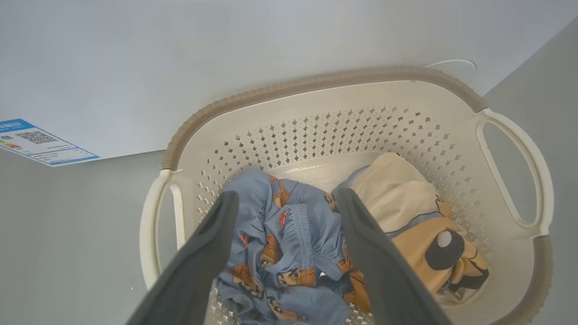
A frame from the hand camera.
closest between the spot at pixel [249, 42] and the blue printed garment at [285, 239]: the spot at pixel [249, 42]
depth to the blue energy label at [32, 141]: 249 millimeters
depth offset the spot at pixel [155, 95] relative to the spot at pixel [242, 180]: -68 millimeters
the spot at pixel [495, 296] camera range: 186 millimeters
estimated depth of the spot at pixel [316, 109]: 256 millimeters
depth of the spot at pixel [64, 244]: 304 millimeters
